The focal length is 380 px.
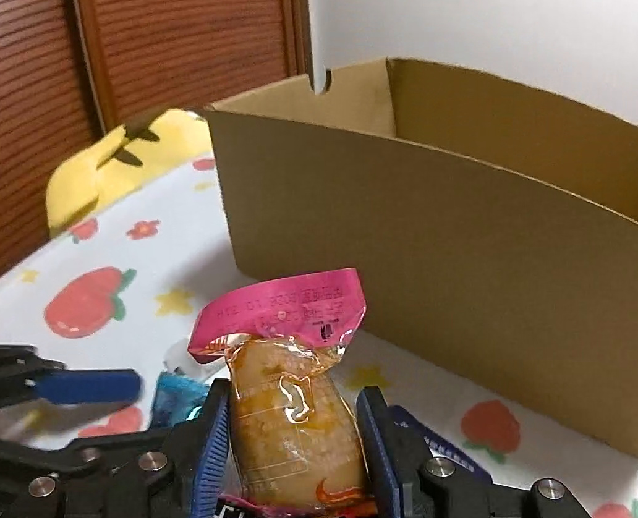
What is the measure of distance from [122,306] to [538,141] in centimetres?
37.6

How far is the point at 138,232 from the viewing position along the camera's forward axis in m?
0.325

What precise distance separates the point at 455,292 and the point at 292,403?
3.92 inches

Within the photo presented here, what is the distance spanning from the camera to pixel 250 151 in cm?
19.4

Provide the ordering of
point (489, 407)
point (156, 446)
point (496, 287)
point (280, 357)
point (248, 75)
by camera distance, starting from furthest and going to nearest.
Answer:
point (248, 75)
point (489, 407)
point (496, 287)
point (156, 446)
point (280, 357)

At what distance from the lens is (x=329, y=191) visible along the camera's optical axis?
17.8 centimetres

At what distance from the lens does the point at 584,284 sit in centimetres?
12.2

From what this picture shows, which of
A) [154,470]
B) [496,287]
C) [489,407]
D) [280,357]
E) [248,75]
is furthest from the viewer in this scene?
[248,75]

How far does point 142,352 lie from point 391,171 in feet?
0.588

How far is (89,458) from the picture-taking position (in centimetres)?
10.3

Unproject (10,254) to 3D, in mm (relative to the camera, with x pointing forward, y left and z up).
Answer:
(603, 639, 26)

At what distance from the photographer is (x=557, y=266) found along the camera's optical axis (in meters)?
0.126

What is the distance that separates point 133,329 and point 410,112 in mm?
324

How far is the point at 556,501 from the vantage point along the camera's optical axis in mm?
57

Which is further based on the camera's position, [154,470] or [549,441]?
[549,441]

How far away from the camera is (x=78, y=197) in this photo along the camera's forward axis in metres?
0.575

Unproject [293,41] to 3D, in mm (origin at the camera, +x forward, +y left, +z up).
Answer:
(1132, 74, 735)

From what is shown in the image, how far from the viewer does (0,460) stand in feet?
0.264

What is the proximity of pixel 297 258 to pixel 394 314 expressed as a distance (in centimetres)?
6.5

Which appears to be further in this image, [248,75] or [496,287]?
[248,75]

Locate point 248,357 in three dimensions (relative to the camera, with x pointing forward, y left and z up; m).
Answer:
(0.109, 0.021, -0.029)

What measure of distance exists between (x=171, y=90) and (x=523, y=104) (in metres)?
0.802
